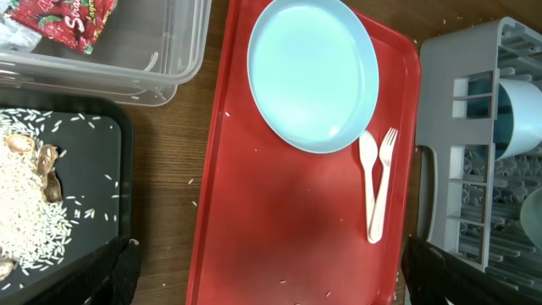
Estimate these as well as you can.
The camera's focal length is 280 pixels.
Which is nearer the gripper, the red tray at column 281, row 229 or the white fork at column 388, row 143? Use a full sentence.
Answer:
The hand is nearer to either the white fork or the red tray, and that one is the red tray.
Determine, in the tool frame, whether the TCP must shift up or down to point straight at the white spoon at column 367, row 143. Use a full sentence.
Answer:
In the gripper frame, pointing straight at the white spoon at column 367, row 143 requires the gripper to move down.
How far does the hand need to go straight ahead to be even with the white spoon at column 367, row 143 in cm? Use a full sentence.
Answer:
The approach-axis offset between the TCP and the white spoon at column 367, row 143 is 26.7 cm.
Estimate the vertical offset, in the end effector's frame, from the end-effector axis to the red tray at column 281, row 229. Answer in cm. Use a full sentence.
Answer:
For the arm to point straight at the red tray at column 281, row 229, its up/down shift in the gripper's own frame is 14.8 cm down.
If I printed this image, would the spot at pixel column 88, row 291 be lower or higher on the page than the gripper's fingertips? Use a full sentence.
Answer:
The spot at pixel column 88, row 291 is lower in the image.
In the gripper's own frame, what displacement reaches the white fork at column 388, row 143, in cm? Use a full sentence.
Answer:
In the end effector's own frame, reaching the white fork at column 388, row 143 takes a move of 16.6 cm to the right, 8.6 cm down and 28.5 cm forward.
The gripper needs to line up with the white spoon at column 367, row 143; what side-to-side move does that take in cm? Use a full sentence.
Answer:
Measured sideways from the fingers, the position of the white spoon at column 367, row 143 is 13.0 cm to the right.
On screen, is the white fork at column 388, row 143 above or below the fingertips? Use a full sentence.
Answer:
The white fork at column 388, row 143 appears above the fingertips in the frame.
